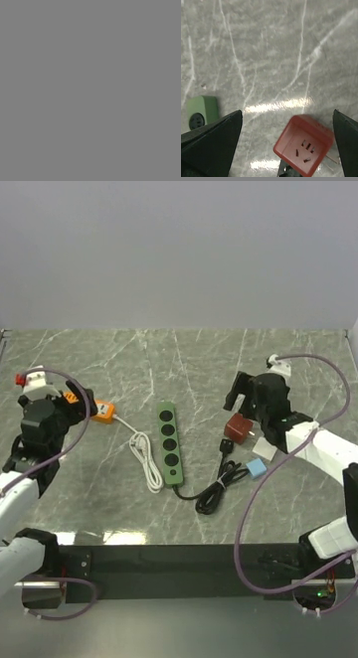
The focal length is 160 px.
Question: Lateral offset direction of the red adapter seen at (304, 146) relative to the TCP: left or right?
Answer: right

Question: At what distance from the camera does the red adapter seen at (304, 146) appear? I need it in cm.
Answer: 18.1 cm

